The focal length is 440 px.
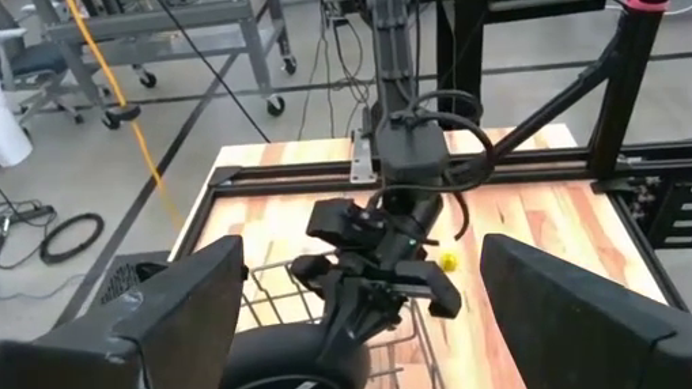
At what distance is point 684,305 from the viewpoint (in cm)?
61.8

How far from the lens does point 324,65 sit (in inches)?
120.71

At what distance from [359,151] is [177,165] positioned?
1.779m

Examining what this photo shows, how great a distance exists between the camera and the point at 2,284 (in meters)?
1.857

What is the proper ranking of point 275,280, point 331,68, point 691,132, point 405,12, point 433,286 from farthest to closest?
point 331,68
point 691,132
point 275,280
point 405,12
point 433,286

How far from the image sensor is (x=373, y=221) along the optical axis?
40.4 centimetres

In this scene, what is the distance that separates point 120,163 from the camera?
2485mm

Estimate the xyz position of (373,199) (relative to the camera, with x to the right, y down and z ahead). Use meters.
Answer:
(0.026, 0.004, 0.440)

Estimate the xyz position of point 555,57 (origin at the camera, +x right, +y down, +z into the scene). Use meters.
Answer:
(1.281, -0.840, 2.729)

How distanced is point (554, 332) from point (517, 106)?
2.505 meters

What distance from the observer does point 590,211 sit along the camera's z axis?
2.508 feet

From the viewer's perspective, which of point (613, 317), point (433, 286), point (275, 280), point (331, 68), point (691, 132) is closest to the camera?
point (613, 317)

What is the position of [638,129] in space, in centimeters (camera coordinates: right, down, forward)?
(136.8, -30.4, 211.0)

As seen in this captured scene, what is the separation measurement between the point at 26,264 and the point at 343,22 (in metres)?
1.815

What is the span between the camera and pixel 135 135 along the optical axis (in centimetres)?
270.9

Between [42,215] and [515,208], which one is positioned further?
[42,215]

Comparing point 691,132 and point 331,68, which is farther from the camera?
point 331,68

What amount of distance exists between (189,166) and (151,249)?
60.1cm

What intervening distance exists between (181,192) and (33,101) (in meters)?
1.725

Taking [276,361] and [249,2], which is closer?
[276,361]

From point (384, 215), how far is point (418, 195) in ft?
0.124

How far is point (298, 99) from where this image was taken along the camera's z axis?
276.6 centimetres

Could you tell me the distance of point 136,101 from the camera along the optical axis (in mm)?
3048
